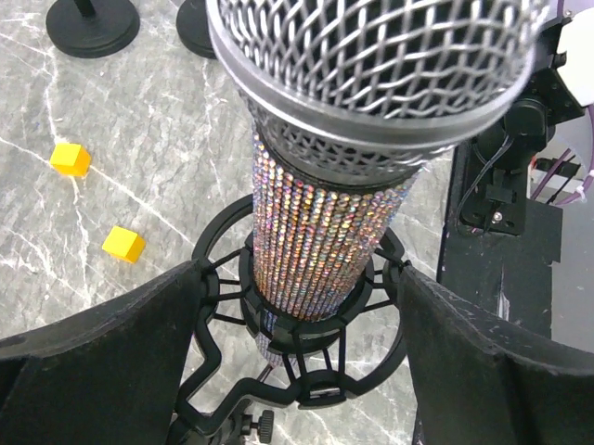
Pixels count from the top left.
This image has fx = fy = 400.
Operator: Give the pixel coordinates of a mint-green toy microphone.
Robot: Not visible.
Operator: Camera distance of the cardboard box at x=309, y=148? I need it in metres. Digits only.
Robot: Not in this picture.
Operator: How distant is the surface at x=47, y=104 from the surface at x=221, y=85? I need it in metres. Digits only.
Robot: 0.200
